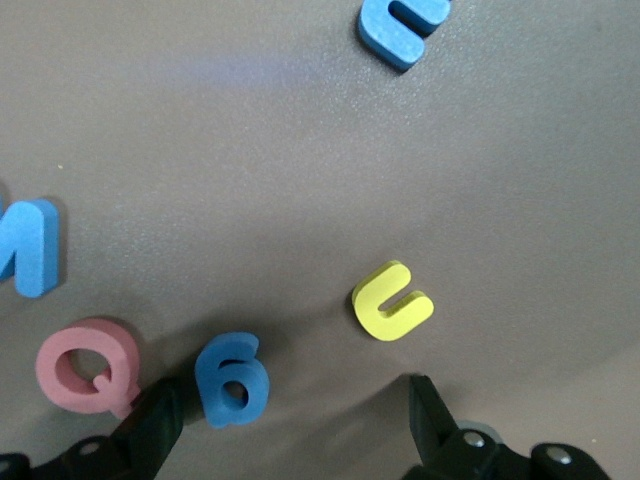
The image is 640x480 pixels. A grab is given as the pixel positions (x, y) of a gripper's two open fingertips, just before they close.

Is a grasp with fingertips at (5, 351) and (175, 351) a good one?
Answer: Yes

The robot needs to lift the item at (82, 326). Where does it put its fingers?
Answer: [[91, 297], [97, 431]]

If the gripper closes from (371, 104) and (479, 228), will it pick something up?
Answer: No

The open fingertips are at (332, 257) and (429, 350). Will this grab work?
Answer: Yes

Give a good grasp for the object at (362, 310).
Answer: [[336, 337], [440, 261]]

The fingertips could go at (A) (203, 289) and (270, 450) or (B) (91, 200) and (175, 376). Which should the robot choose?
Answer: A

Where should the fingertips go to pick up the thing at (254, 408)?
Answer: [[173, 382], [298, 370]]

